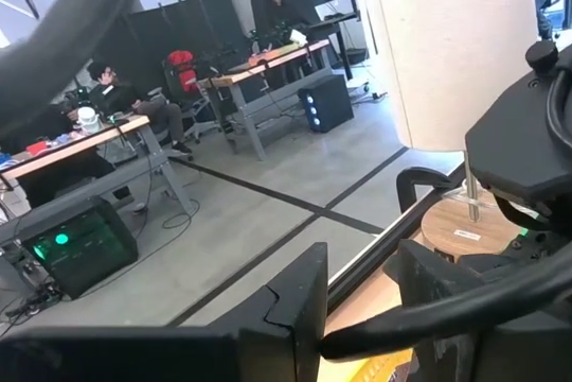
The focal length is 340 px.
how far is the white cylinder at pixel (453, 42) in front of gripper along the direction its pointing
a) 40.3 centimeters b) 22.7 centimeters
b
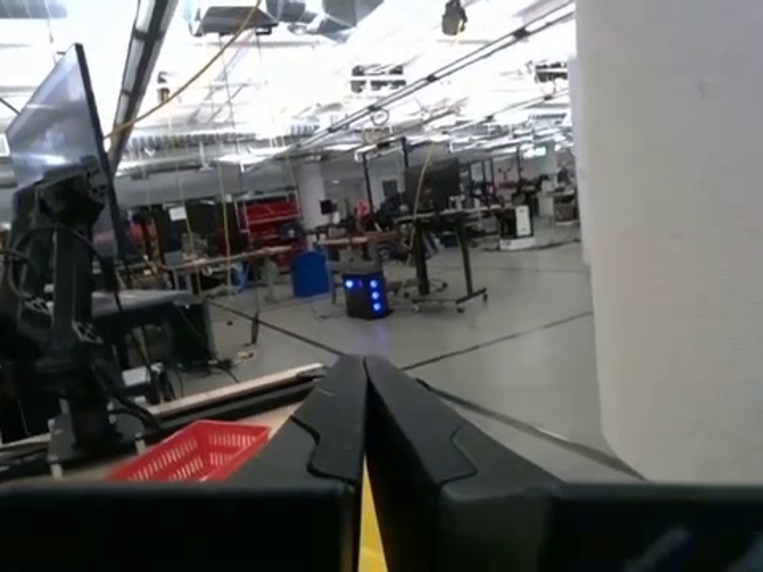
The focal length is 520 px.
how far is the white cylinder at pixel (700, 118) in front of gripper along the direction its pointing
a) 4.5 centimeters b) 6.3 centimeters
b
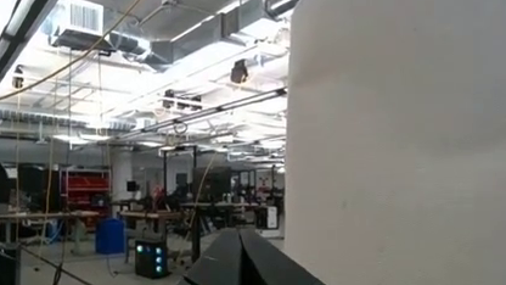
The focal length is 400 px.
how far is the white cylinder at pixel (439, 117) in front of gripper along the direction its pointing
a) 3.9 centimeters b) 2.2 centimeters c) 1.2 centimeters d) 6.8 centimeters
d
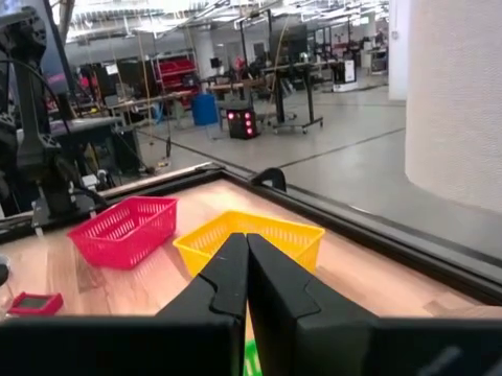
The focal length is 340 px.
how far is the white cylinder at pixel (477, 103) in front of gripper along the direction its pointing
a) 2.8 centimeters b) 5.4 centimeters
b
